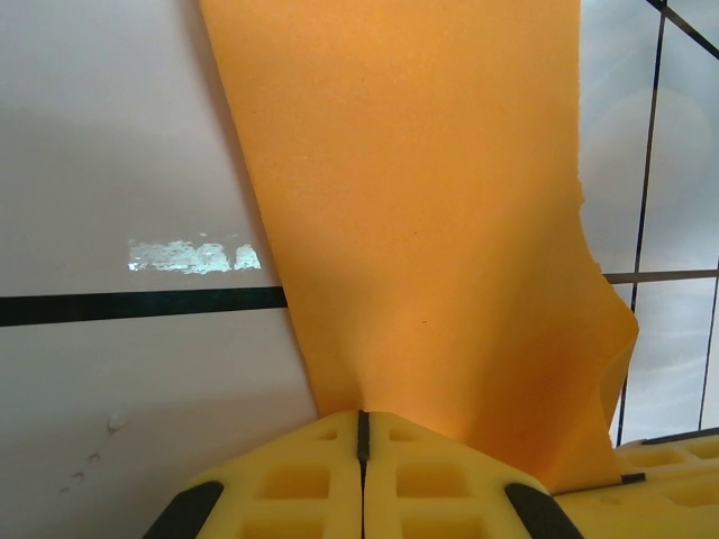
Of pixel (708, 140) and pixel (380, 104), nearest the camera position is pixel (380, 104).
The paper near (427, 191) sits 96 mm from the camera.
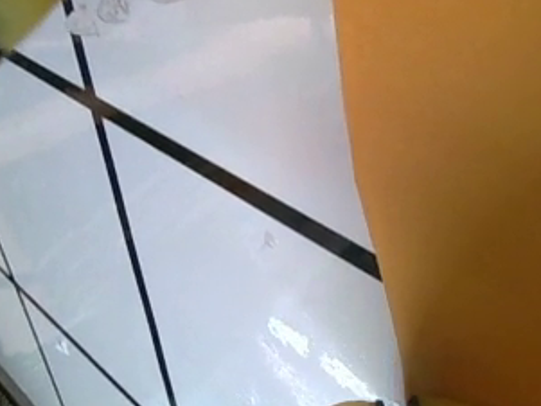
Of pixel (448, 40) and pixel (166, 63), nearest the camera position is pixel (448, 40).
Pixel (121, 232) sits 154 mm from the camera.
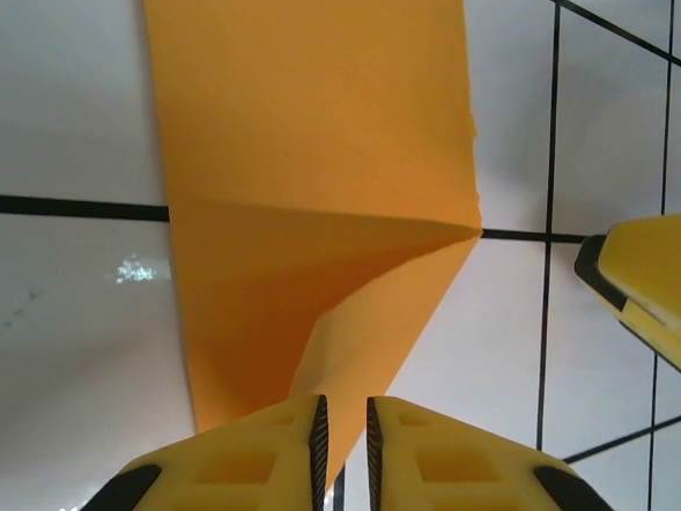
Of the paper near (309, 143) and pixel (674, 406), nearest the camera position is the paper near (309, 143).
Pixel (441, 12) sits 155 mm from the camera.
